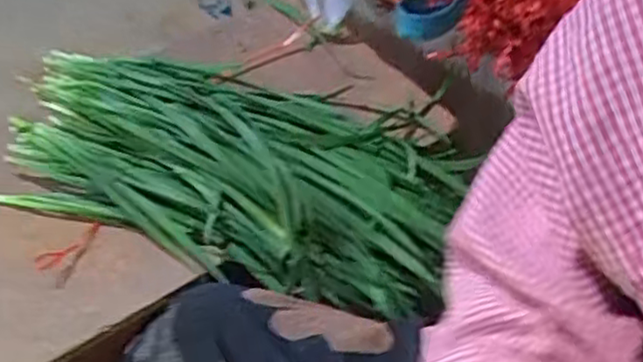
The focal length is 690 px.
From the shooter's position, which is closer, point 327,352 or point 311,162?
point 327,352

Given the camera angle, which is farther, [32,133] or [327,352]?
[32,133]

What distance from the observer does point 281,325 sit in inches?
17.78

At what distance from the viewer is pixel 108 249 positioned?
2.026 ft

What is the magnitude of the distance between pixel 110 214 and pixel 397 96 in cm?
31.3

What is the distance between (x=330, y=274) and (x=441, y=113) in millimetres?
220

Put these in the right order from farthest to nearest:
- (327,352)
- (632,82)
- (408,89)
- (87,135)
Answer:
(408,89)
(87,135)
(327,352)
(632,82)

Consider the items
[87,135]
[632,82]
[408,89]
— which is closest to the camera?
[632,82]

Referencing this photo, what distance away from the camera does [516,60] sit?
0.628 meters

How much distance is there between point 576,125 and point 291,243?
1.167 feet

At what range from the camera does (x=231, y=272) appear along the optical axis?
24.25 inches

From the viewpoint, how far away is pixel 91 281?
1.964 ft

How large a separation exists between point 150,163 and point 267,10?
0.918 feet

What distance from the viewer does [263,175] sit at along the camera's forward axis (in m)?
0.627

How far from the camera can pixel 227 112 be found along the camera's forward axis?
0.663m

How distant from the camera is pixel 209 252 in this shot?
0.617m

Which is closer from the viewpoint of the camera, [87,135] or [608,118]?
[608,118]

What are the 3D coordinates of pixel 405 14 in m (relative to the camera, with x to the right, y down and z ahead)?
(0.075, -0.149, 0.615)

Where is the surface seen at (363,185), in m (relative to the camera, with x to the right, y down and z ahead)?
(0.038, 0.004, 0.623)

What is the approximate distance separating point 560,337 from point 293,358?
18.8 centimetres

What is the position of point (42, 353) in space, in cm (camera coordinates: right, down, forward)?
(-22.7, 14.1, 55.8)

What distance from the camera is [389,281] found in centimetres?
61.8

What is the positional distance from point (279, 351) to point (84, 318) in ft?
0.743
